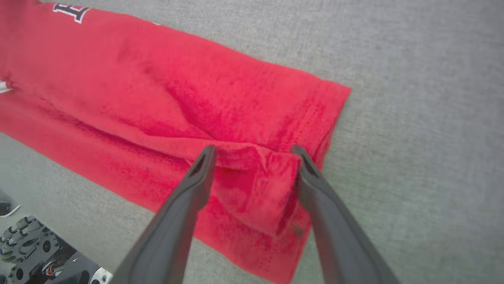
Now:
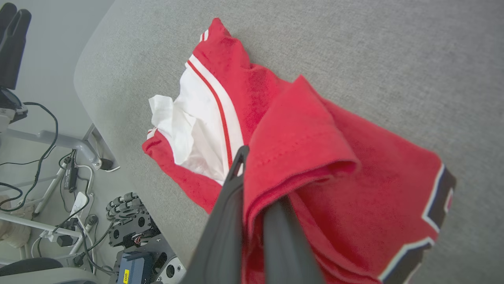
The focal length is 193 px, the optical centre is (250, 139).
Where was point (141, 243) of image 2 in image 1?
[56, 272]
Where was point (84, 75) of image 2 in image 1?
out of view
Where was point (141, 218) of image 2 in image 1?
[46, 242]
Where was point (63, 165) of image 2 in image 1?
out of view
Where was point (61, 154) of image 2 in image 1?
out of view
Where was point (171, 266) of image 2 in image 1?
[96, 281]
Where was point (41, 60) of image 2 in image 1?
out of view
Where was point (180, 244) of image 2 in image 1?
[45, 209]
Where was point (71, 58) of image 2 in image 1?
out of view
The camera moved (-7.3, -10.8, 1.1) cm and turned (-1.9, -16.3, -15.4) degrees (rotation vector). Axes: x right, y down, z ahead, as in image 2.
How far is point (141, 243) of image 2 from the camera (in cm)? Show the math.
In image 1: (56, 272)
Lens distortion: too large to triangulate
Depth by eye ≈ 52.1 cm
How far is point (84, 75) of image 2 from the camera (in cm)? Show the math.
In image 1: out of view, so can't triangulate
Depth by eye ≈ 43.1 cm
